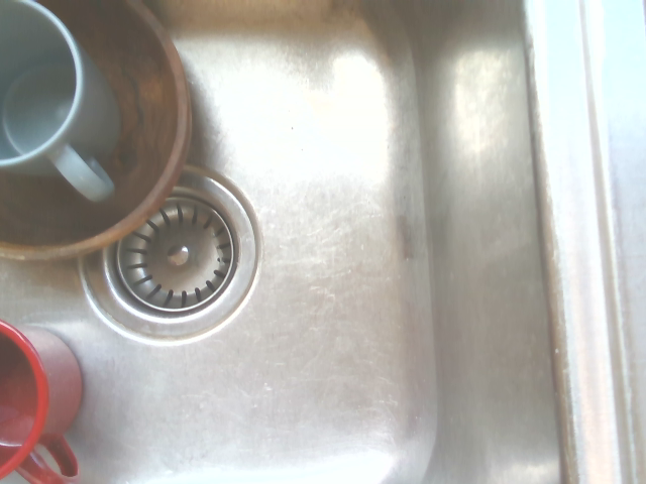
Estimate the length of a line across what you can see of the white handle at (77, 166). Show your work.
Physical size ≈ 3.9 cm
Edge pixels: (59, 148), (108, 197)
Size in the image = sqrt((108 - 59)^2 + (197 - 148)^2) = 69 px
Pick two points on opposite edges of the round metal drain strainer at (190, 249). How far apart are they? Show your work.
Physical size ≈ 7.7 cm
Edge pixels: (136, 298), (224, 220)
Size in the image = sqrt((224 - 136)^2 + (298 - 220)^2) = 118 px
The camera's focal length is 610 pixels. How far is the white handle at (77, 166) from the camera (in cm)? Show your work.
Distance from the camera = focal length * physical size / size in the image = 610 * 3.9 / 69 = 34.5 cm
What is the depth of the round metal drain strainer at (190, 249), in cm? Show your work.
Distance from the camera = focal length * physical size / size in the image = 610 * 7.7 / 118 = 39.8 cm
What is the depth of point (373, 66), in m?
0.414
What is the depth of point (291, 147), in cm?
41.2
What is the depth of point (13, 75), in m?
0.383
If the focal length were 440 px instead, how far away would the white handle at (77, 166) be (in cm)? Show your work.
Distance from the camera = focal length * physical size / size in the image = 440 * 3.9 / 69 = 24.9 cm
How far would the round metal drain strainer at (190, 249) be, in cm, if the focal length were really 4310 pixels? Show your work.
Distance from the camera = focal length * physical size / size in the image = 4310 * 7.7 / 118 = 281.2 cm
